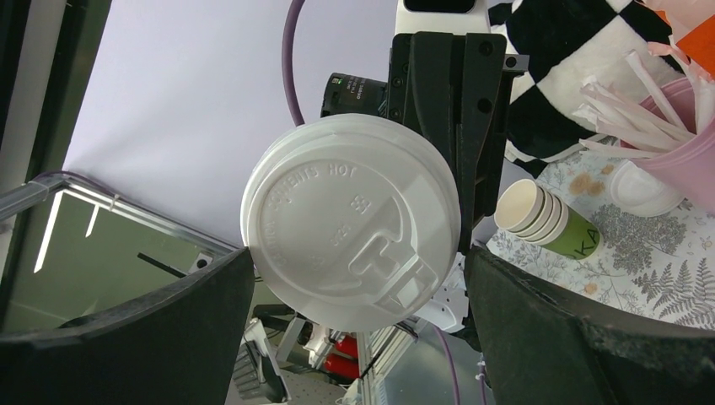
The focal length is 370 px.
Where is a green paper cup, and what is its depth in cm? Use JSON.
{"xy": [572, 240], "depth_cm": 56.6}
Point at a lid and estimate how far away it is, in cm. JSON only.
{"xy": [351, 204], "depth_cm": 13.3}
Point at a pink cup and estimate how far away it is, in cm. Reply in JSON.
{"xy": [684, 168], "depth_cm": 39.8}
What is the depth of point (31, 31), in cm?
188.2
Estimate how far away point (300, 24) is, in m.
0.708
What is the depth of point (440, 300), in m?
0.564
